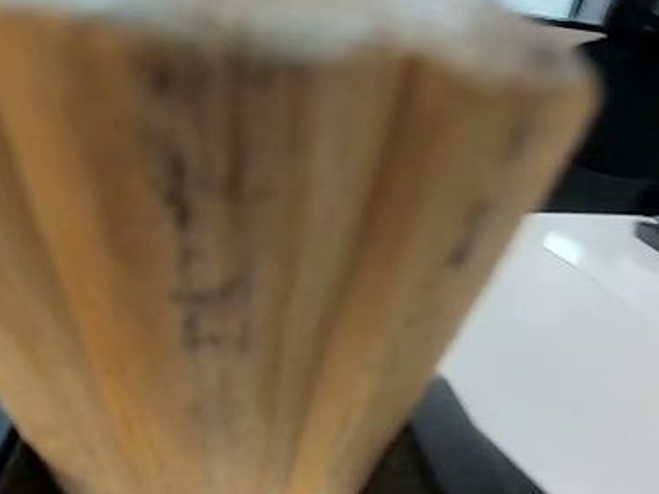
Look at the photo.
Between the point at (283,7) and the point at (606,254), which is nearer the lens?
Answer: point at (283,7)
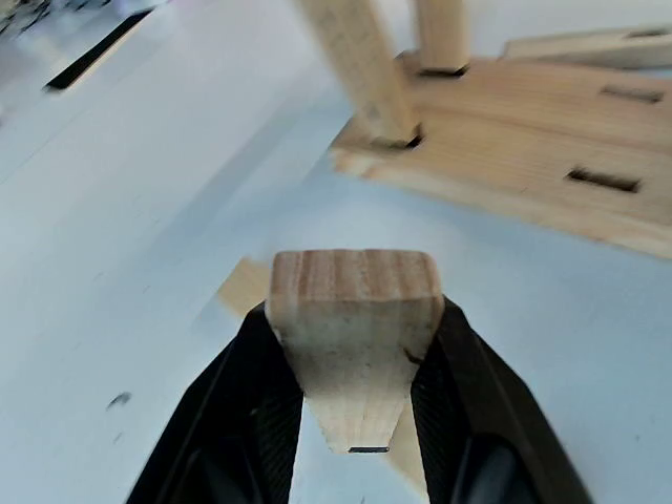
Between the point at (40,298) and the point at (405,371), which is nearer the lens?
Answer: point at (405,371)
